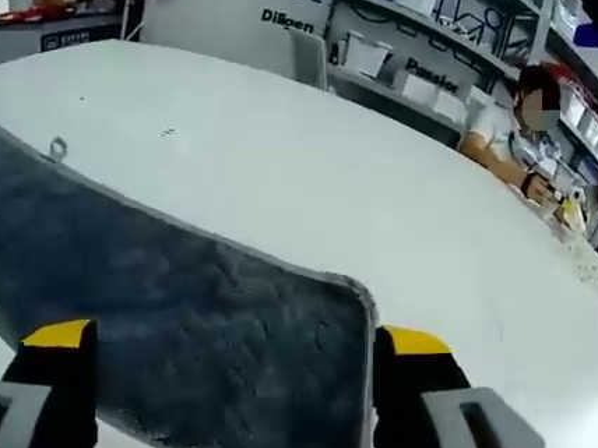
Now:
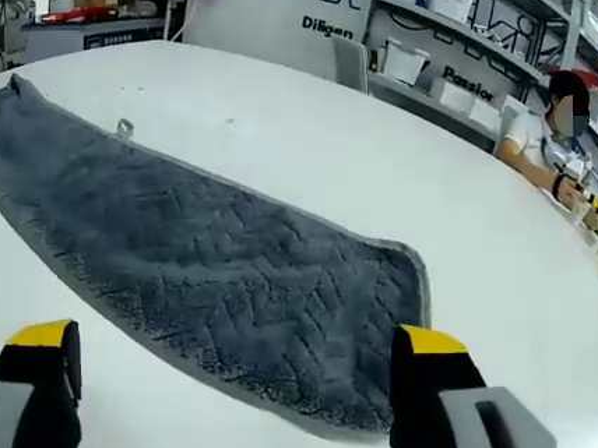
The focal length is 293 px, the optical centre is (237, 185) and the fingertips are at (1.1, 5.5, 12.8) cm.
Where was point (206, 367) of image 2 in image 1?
[130, 428]
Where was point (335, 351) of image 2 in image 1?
[266, 407]
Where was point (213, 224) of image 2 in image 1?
[135, 265]
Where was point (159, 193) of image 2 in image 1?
[83, 230]
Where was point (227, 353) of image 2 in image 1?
[145, 417]
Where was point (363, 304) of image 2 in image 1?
[301, 350]
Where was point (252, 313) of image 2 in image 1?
[171, 372]
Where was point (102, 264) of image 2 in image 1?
[28, 317]
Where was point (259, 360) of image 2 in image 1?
[180, 423]
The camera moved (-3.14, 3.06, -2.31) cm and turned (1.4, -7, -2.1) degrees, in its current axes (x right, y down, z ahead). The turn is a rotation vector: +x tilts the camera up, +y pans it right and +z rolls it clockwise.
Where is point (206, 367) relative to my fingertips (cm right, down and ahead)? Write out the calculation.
Same point in image 1: (130, 428)
Lens distortion: too large to triangulate
Depth by eye ≈ 13.5 cm
Right of the camera ≈ -1.7 cm
Down from the camera ≈ 9.8 cm
Offset = (right, down, depth) - fingertips = (-1.7, 9.8, 13.5) - (1.1, 5.5, 12.8) = (-2.8, 4.3, 0.7) cm
Would the fingertips close on that exact spot? no
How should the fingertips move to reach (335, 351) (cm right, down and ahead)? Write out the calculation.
Same point in image 1: (266, 407)
Lens distortion: too large to triangulate
Depth by eye ≈ 14.3 cm
Right of the camera ≈ 5.7 cm
Down from the camera ≈ 9.6 cm
Offset = (right, down, depth) - fingertips = (5.7, 9.6, 14.3) - (1.1, 5.5, 12.8) = (4.6, 4.1, 1.5) cm
Would the fingertips close on that exact spot? no
